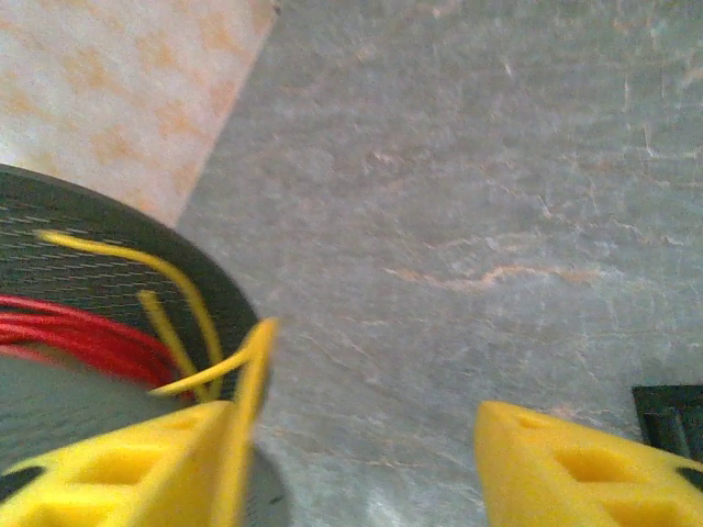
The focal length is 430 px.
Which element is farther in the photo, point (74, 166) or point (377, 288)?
point (74, 166)

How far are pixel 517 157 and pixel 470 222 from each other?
0.067 metres

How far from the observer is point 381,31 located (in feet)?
1.586

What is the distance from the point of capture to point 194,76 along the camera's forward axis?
63.6 cm

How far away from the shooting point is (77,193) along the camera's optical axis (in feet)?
0.392

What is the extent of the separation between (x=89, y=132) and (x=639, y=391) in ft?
2.168

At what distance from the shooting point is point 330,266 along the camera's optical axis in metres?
0.449

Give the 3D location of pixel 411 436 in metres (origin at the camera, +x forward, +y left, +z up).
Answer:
(0.360, -0.047, -0.148)

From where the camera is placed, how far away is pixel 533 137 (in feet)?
1.180

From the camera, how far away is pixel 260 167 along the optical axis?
546 millimetres

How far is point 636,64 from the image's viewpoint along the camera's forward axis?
32.8cm

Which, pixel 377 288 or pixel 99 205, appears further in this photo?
pixel 377 288

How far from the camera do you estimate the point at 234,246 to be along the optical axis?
53.9cm

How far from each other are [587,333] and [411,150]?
8.99 inches

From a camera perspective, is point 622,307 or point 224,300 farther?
point 622,307

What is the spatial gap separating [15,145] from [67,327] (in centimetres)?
52.8

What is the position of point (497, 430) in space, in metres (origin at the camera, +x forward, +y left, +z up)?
(0.081, -0.027, -0.033)
